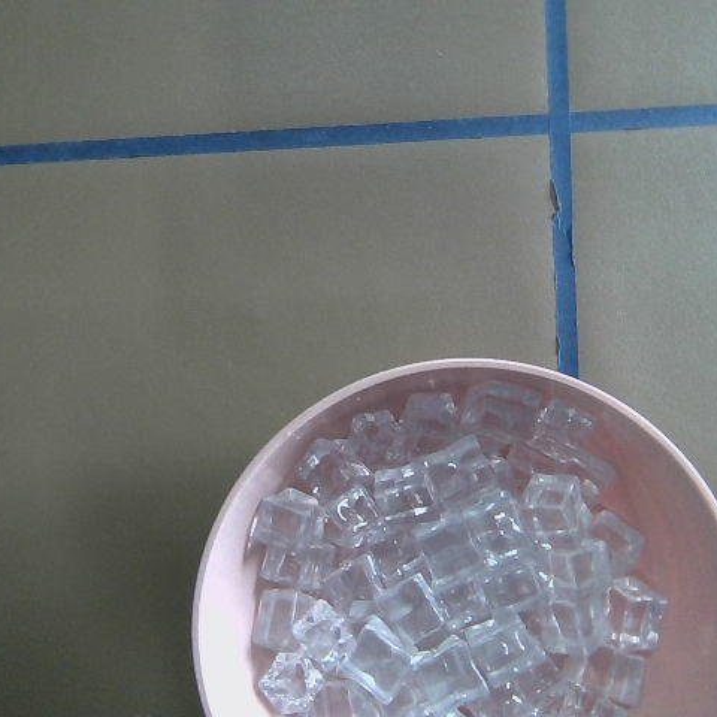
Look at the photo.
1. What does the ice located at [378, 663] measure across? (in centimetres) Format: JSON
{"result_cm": 2.4}
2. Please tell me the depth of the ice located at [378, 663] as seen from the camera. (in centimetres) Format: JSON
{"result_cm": 28.8}
